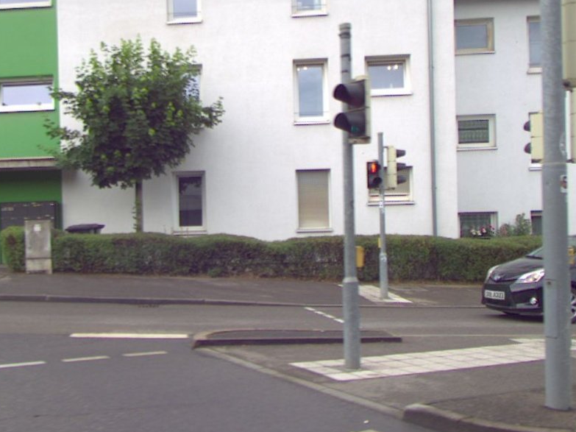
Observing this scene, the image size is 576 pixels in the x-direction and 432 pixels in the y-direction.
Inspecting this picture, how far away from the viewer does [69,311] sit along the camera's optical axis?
11334 millimetres

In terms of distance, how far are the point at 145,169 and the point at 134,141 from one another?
912 millimetres

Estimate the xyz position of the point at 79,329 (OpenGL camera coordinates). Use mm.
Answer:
(-2702, -1416, -9213)

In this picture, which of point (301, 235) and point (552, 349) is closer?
point (552, 349)

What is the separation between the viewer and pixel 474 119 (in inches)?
884

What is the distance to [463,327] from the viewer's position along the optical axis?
10833 mm

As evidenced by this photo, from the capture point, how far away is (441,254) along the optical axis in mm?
18048

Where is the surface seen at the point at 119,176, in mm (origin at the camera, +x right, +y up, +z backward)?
(-4007, 913, -16937)

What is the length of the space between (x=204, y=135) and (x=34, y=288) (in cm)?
674

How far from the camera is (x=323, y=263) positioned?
17611 millimetres

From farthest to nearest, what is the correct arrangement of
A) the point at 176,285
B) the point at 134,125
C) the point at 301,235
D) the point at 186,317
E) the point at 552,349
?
the point at 301,235
the point at 134,125
the point at 176,285
the point at 186,317
the point at 552,349

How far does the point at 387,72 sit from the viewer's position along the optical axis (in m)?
21.7

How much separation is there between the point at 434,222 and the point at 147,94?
310 inches

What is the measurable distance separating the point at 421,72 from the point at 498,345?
37.5ft

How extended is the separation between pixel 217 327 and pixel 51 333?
2074 mm

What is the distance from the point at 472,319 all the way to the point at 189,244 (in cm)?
709

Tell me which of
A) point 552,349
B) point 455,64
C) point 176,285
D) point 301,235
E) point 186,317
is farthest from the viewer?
point 455,64

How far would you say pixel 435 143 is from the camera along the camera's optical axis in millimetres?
18978

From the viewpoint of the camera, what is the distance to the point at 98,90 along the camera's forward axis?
1661 centimetres

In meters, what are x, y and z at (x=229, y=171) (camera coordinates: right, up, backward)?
(-1.56, 1.11, -19.11)

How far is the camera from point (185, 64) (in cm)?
1733

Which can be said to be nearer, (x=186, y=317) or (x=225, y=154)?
(x=186, y=317)

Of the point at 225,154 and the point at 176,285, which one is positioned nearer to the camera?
the point at 176,285
